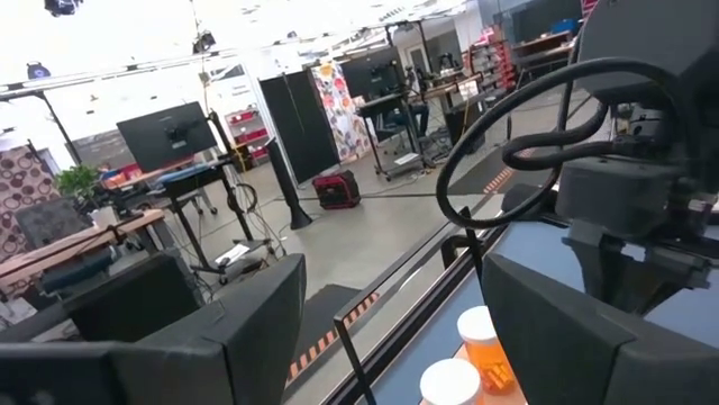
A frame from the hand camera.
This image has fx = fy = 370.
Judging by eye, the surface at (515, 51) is 468.7 centimetres from the camera.
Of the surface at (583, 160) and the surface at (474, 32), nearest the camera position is the surface at (583, 160).
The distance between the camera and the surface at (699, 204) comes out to 19.8 centimetres.
